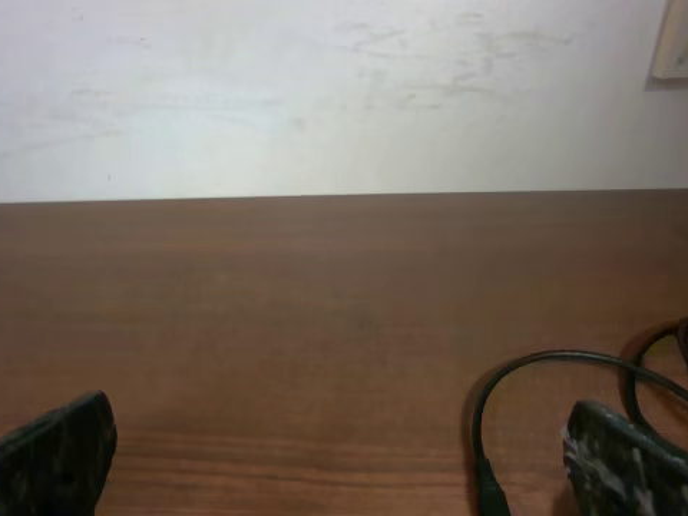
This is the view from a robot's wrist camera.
Prompt: If you measured straight from the spot at pixel (584, 443) to the spot at pixel (168, 145) with a ruler, what would you get in m? Leave out the unit.
Response: 0.611

Prompt: how far apart the spot at pixel (182, 343) and the spot at pixel (195, 106)
(Unit: m) Leave out the unit.
Response: 0.330

Prompt: The spot at pixel (195, 106) is less than 0.4 m from camera, true? Write 1 for yes and 0 for no.
Response: 0

Prompt: Camera-to-spot at pixel (168, 145) range in m? Leave out the unit.
Response: 0.604

Prompt: What depth would a depth sensor at the camera report for the spot at pixel (607, 102) in m? Leave out the unit.
Response: 0.552

Prompt: Roughly how much farther back than the spot at pixel (584, 443) is the spot at pixel (490, 361) in m? Leave out the unit.
Response: 0.256

